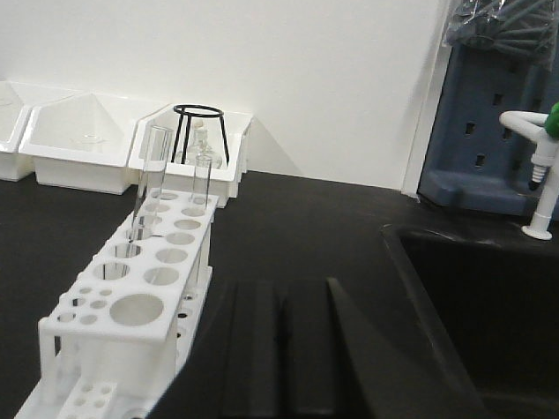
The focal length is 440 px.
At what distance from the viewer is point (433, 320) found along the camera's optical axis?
469 mm

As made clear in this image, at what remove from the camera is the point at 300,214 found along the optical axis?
0.693m

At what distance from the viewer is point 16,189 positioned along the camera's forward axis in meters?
0.648

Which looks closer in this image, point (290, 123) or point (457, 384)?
point (457, 384)

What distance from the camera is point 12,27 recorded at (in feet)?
2.589

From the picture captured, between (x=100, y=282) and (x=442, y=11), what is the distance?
2.397 feet

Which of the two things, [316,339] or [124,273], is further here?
[124,273]

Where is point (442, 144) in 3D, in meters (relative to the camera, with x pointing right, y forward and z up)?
(0.302, 0.814, 0.122)

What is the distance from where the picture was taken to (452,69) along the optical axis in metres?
0.768

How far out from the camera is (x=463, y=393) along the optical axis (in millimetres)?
359

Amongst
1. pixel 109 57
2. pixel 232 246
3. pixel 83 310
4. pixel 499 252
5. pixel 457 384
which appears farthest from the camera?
pixel 109 57

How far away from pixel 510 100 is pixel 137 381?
76.6cm

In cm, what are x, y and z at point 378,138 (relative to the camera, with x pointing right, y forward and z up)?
(19.2, 84.3, 13.6)

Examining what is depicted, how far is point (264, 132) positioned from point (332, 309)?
0.768 metres

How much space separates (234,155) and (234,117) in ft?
0.663

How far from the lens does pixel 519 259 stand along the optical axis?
2.232ft

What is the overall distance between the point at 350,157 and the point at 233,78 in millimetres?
271

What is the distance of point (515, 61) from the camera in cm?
75.5

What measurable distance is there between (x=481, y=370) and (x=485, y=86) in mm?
487

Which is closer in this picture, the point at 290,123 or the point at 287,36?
the point at 287,36

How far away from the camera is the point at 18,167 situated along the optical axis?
66.5 centimetres

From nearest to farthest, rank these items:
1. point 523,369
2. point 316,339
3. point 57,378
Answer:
point 316,339 → point 57,378 → point 523,369

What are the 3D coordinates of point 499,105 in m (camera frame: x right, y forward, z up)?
(0.394, 0.786, 0.187)
